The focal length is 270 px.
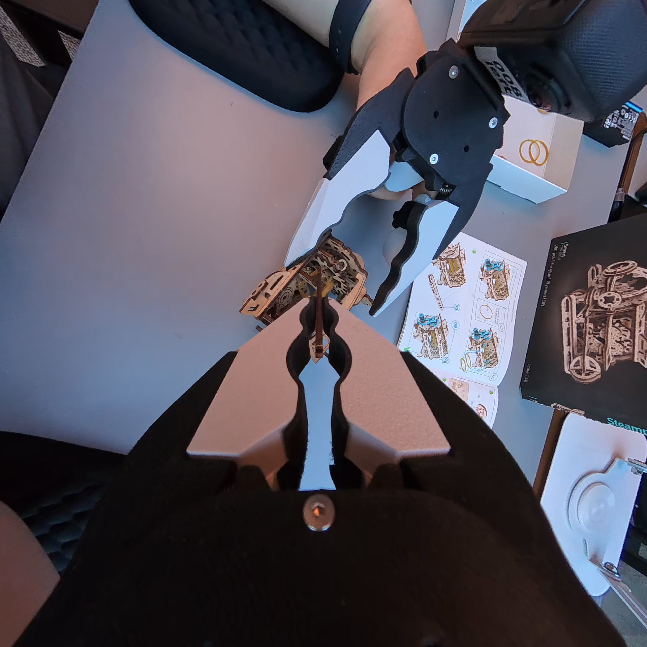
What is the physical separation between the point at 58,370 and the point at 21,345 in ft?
0.100

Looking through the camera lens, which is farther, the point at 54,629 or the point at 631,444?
the point at 631,444

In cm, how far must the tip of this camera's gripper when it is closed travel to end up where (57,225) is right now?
22.1

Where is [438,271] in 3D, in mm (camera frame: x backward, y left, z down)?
(-296, -125, -56)

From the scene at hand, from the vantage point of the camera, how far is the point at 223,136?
0.784 ft

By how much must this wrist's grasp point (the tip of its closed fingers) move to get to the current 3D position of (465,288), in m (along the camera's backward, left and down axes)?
(-0.151, -0.161, -0.026)

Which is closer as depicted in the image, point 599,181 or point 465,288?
point 465,288

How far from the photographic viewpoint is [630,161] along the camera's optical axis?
36.5 cm

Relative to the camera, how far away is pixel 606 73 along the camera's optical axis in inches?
3.75

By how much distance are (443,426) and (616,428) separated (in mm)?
481

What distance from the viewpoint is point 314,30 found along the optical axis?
0.219 meters

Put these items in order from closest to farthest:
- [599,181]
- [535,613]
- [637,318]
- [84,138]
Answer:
[535,613]
[84,138]
[637,318]
[599,181]

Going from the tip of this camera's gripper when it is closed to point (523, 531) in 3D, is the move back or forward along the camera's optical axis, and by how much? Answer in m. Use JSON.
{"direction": "back", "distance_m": 0.102}

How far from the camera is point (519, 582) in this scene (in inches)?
1.66

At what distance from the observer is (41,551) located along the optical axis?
194mm

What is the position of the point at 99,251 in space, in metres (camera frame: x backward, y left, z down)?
(-0.218, 0.179, -0.057)

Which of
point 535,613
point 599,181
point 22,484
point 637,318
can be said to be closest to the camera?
point 535,613

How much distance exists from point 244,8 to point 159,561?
13.71 inches

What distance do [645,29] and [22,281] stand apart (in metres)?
0.358

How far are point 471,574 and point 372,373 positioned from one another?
50 millimetres

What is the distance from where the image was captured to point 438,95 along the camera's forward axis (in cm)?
15.8

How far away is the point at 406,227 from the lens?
0.685 ft

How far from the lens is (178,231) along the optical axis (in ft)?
0.760

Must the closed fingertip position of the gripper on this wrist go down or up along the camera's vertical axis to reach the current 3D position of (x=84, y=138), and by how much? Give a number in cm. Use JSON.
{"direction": "up", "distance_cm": 13.2}

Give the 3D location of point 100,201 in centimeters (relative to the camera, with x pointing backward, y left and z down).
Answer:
(-21.7, 17.8, -9.8)

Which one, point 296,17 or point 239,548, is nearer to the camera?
point 239,548

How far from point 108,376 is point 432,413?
0.253 meters
